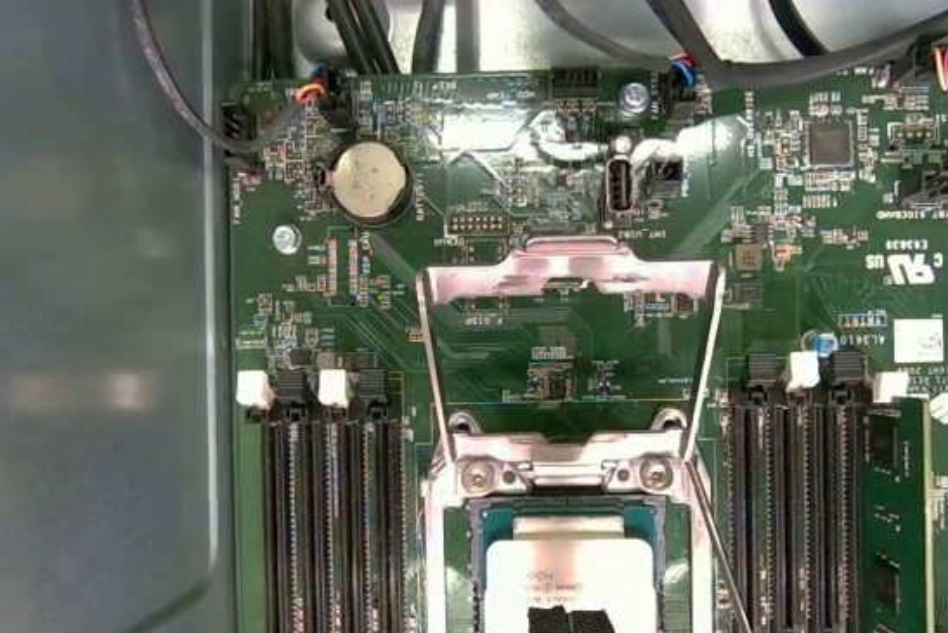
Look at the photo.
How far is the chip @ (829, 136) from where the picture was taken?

About 18.1 cm from the camera.

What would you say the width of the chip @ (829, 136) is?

1.1 cm or so.

